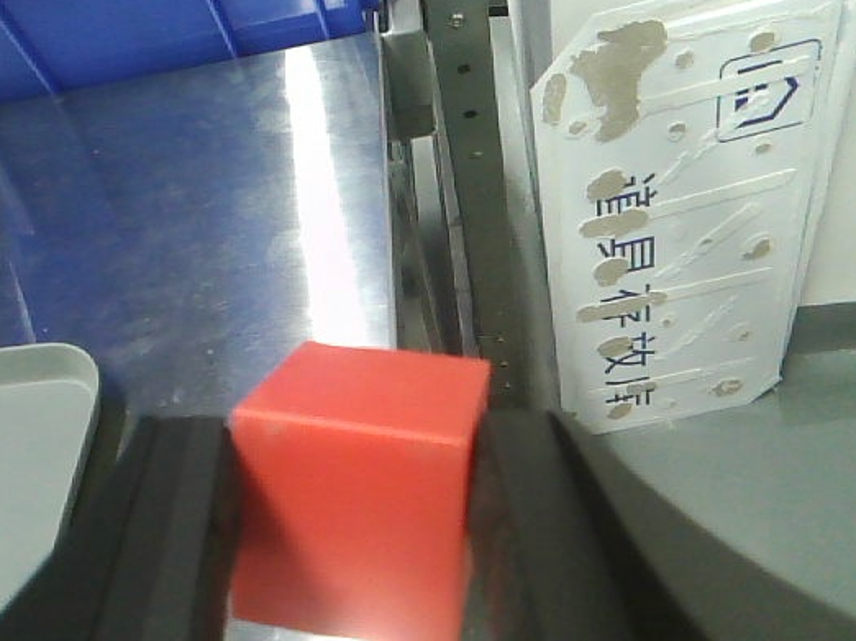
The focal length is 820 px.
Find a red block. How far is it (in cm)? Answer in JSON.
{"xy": [355, 440], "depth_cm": 10.9}
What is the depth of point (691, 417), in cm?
116.8
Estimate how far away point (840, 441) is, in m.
1.092
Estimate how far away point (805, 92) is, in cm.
80.5
